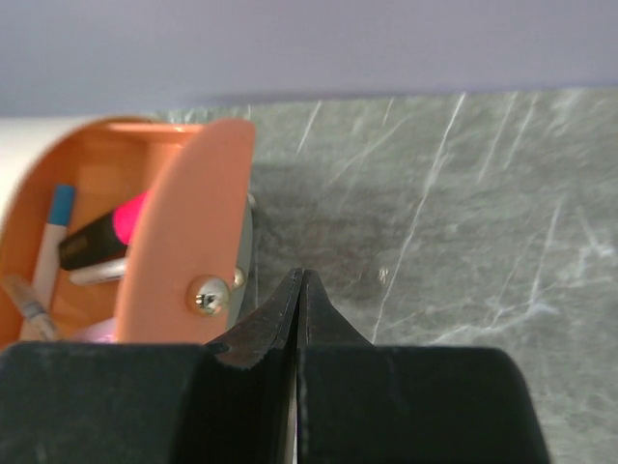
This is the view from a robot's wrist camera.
How far back from the lens is the point at (x=177, y=265) in metres? Leave out the unit. 0.191
Could you estimate how far the point at (x=578, y=33) is from the camera in metres? Leave out the unit. 0.270
Using depth, how far is the point at (x=70, y=37) from the point at (x=177, y=265) in metres? Leave out the unit. 0.327
How distant is the point at (x=578, y=33) from the point at (x=28, y=416) in metres? Leave out the unit. 0.356
Camera distance of the point at (x=479, y=139) in metres? Leave out the unit. 0.356
Between the point at (x=28, y=416) and the point at (x=288, y=247), what's closest to the camera? point at (x=28, y=416)
How far does the camera sit from the point at (x=70, y=37) in metres? Leave out the unit. 0.373
Looking at this photo, what's the depth of the point at (x=568, y=191) in metres? Leave out the unit. 0.324
